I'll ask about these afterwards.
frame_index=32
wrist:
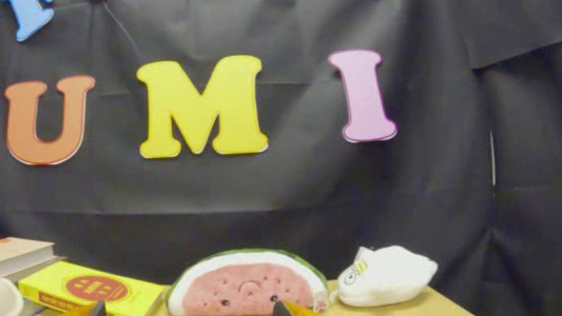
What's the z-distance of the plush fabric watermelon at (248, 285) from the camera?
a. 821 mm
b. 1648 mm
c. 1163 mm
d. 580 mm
d. 580 mm

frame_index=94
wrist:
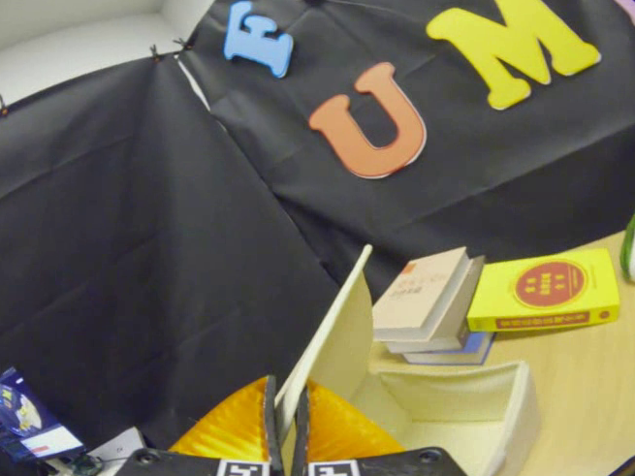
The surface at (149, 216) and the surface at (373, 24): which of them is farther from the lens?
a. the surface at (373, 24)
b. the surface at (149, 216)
b. the surface at (149, 216)

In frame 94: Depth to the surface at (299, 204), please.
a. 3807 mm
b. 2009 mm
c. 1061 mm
c. 1061 mm

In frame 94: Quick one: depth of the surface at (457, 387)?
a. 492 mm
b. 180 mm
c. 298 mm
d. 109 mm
c. 298 mm

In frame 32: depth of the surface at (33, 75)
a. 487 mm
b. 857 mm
b. 857 mm

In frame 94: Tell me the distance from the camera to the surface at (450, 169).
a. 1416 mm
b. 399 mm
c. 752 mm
c. 752 mm

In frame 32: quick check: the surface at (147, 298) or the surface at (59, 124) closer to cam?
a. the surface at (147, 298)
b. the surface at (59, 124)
a. the surface at (147, 298)

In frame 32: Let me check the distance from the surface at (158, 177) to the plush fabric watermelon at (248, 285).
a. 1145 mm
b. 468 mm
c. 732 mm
b. 468 mm

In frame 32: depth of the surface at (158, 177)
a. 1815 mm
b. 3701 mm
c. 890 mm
c. 890 mm

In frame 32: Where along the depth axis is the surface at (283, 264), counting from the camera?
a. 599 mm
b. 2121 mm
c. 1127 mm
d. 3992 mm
a. 599 mm

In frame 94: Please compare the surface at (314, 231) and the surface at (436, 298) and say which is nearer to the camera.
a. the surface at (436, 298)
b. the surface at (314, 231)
a. the surface at (436, 298)

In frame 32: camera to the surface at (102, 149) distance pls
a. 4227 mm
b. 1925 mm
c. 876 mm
c. 876 mm

